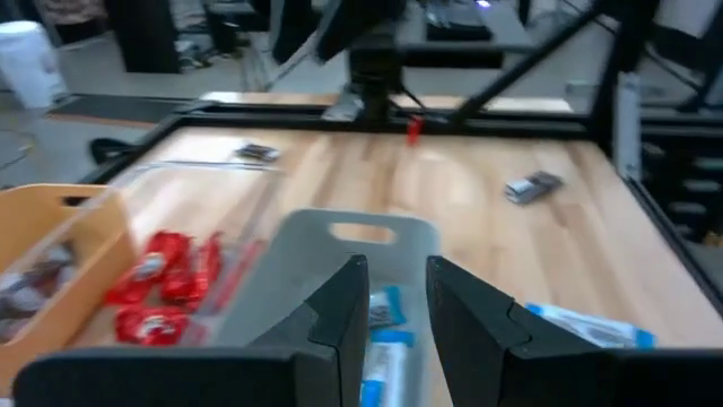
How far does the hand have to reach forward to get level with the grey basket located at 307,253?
Roughly 217 mm
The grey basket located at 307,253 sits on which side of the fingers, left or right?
Left
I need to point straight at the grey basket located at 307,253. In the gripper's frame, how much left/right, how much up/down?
Left: 65 mm; down: 106 mm
